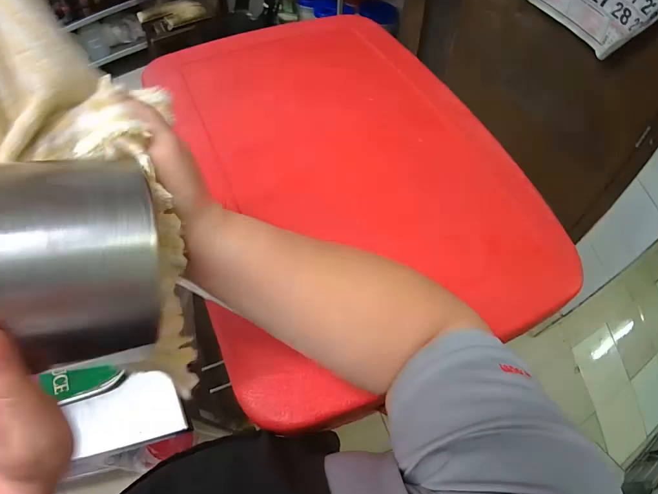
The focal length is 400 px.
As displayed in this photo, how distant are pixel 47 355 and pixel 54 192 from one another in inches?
3.18

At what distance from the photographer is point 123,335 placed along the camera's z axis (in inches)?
7.04

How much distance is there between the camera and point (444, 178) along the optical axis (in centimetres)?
48.9

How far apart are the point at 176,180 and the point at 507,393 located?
0.782ft

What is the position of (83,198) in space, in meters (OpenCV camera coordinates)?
(-0.112, -0.026, 0.159)

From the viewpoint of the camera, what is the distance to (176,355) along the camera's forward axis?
279 millimetres

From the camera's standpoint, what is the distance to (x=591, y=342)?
1.51 m

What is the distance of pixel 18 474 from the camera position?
0.13m

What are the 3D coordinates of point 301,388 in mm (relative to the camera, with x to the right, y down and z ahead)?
(-23, 132, 356)

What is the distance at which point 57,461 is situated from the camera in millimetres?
150

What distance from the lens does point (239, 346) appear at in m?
0.37

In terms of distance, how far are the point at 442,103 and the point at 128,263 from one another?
0.55m

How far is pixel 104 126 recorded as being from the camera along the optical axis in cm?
19.0

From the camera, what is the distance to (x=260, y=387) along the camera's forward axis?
0.35 meters

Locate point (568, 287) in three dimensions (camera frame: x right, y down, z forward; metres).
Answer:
(0.308, 0.038, 0.435)
